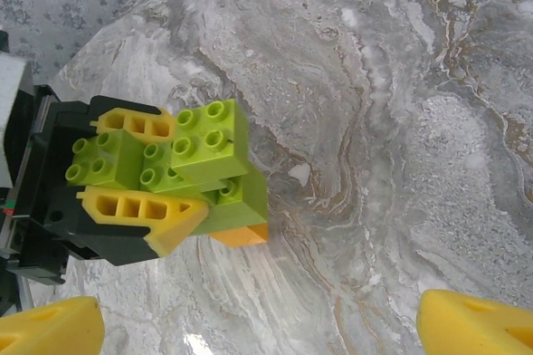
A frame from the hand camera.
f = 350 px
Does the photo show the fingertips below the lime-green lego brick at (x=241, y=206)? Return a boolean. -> true
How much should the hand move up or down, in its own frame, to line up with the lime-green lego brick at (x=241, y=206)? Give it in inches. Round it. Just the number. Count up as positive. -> -1
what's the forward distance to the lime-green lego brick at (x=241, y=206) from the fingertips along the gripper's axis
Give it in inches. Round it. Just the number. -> 4
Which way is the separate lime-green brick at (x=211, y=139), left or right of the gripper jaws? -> left
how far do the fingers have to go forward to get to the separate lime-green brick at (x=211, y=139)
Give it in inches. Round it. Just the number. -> 3
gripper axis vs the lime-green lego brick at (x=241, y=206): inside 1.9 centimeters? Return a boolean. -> false
